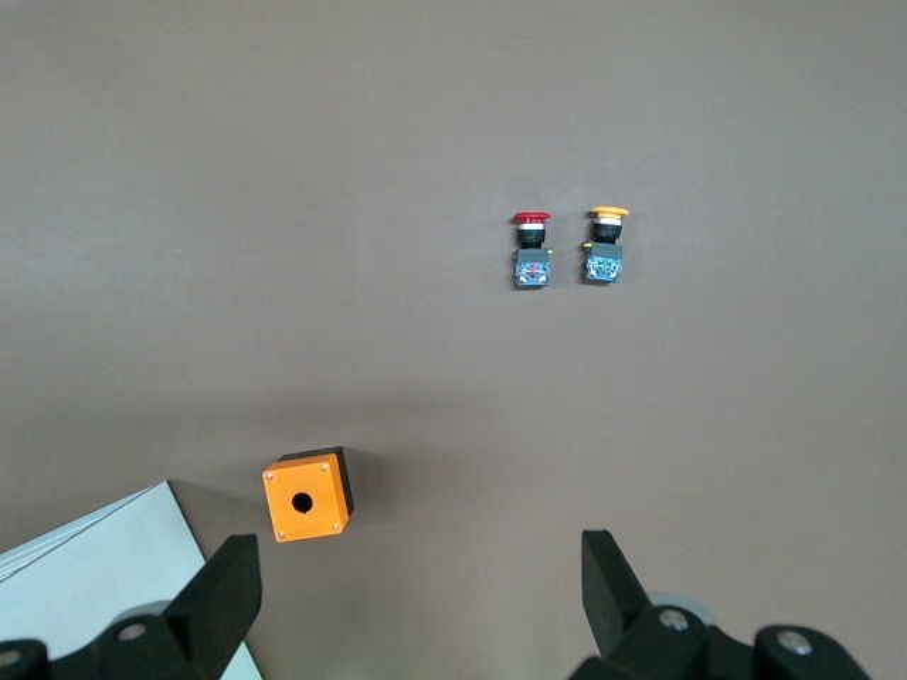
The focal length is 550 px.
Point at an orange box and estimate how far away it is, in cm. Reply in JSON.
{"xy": [306, 485], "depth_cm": 56.5}
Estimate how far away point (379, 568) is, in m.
0.638
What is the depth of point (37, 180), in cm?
60.8
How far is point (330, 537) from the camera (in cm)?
63.5
